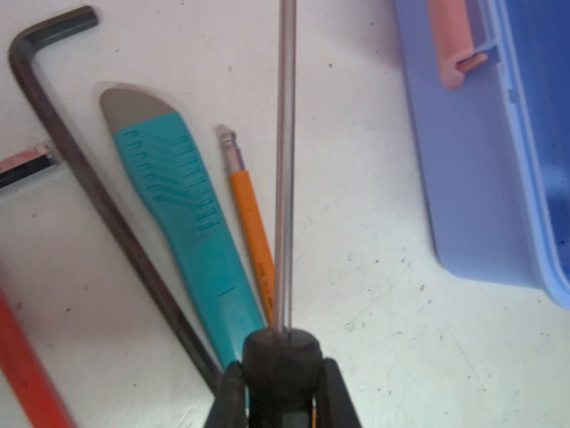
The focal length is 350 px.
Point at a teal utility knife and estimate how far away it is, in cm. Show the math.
Position in the image: (181, 204)
Edges: (161, 231), (219, 203)
Apparent size = √((219 - 161)² + (231 - 203)²) = 64 px
Real size ≈ 2.9 cm
Depth = focal length · real size / apparent size = 350 · 2.9 / 64 = 15.9 cm
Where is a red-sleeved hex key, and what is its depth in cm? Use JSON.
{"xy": [2, 312], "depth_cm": 13.9}
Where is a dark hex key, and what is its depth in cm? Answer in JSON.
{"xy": [72, 151], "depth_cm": 15.7}
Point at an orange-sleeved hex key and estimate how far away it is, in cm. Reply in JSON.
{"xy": [251, 221], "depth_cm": 17.7}
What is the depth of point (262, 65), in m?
0.20
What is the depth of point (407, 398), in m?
0.20
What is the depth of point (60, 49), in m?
0.17
